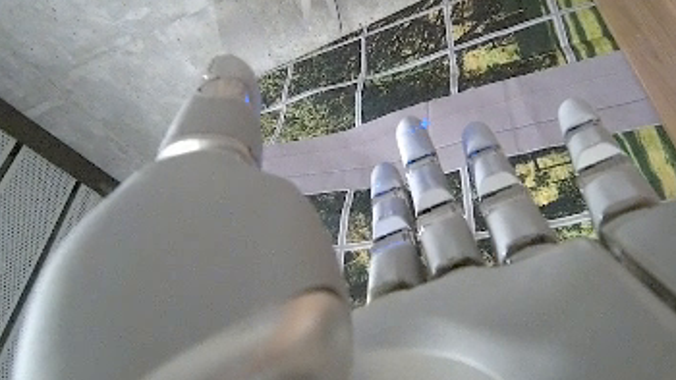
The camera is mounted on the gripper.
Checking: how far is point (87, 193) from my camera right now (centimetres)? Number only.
155.1
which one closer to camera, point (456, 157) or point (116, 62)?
point (456, 157)
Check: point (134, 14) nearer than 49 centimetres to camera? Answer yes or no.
No.
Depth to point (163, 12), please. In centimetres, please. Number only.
109.8
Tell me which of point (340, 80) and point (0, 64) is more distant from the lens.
point (0, 64)
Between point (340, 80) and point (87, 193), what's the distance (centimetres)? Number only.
107.3
